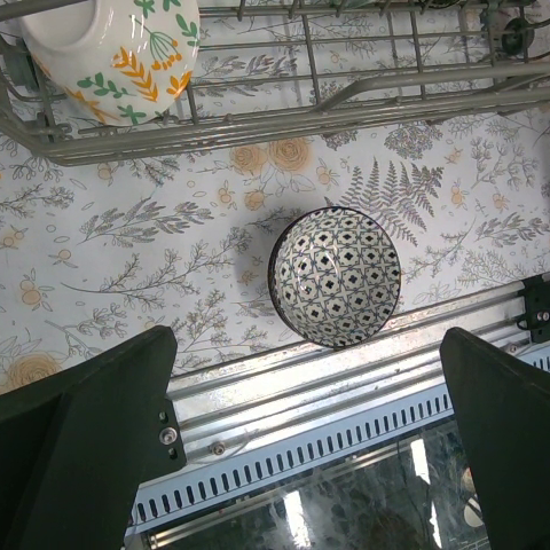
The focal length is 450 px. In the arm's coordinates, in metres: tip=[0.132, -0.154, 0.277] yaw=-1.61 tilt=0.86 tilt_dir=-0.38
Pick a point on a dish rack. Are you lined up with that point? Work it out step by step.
Dish rack: at (427, 62)
Going straight down, the gripper lands at: (204, 279)
Offset right in the picture ≈ 0.230 m
Offset up in the picture ≈ 0.220 m
Picture right, in the arm's axes = (cos(yaw), sin(yaw)) = (cos(-1.61), sin(-1.61)) = (-0.039, -0.999)
Picture up, in the arm's axes = (-sin(yaw), cos(yaw)) = (0.999, -0.039)
Move = offset right × picture right + offset up × picture up = 0.230 × (-0.039, -0.999) + 0.220 × (0.999, -0.039) = (0.211, -0.238) m
Target = tip + move = (0.132, -0.154) + (0.211, -0.238) = (0.343, -0.392) m
Distance to move = √(0.211² + (-0.238)²) = 0.318 m
Lined up (within 0.02 m)? 0.318 ≥ 0.02, so no
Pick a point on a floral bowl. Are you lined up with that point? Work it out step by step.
Floral bowl: at (120, 56)
Going straight down, the gripper lands at: (204, 279)
Offset right in the picture ≈ -0.060 m
Offset up in the picture ≈ 0.142 m
Picture right, in the arm's axes = (cos(yaw), sin(yaw)) = (cos(-1.61), sin(-1.61)) = (-0.039, -0.999)
Picture up, in the arm's axes = (-sin(yaw), cos(yaw)) = (0.999, -0.039)
Move = offset right × picture right + offset up × picture up = -0.060 × (-0.039, -0.999) + 0.142 × (0.999, -0.039) = (0.144, 0.054) m
Target = tip + move = (0.132, -0.154) + (0.144, 0.054) = (0.276, -0.100) m
Distance to move = √(0.144² + 0.054²) = 0.154 m
Lined up (within 0.02 m)? 0.154 ≥ 0.02, so no
